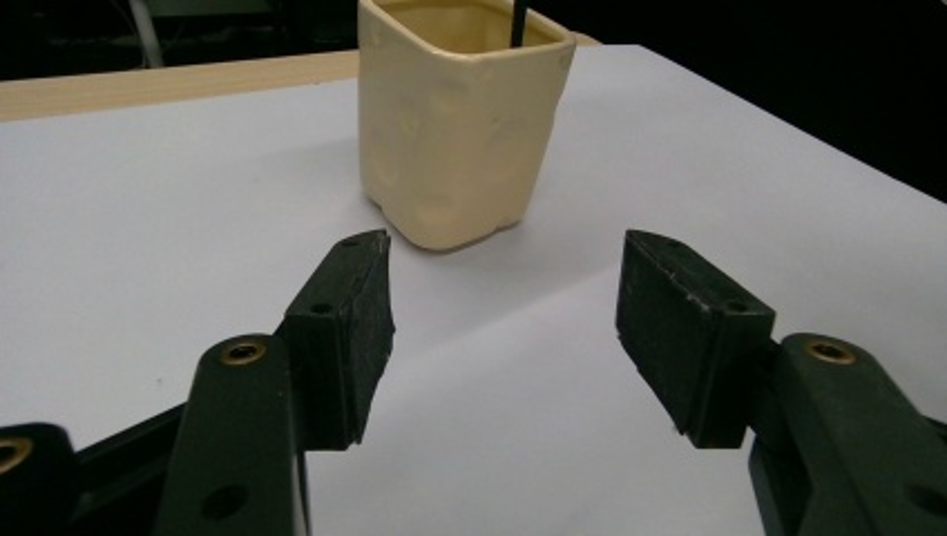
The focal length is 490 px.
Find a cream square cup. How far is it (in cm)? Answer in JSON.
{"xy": [458, 94], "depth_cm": 19.7}
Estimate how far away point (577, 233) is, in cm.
29.9
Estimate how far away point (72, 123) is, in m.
0.302
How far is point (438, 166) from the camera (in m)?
0.221
